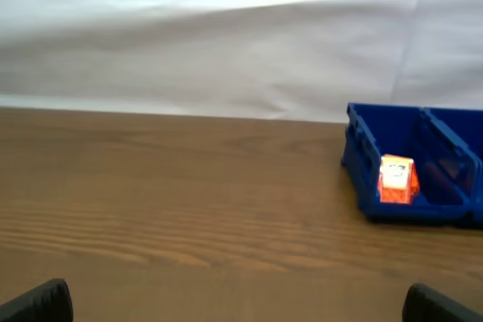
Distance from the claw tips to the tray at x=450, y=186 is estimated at 0.359 m.
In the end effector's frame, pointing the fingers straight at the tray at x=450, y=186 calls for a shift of 0.219 m to the right and 0.099 m down.
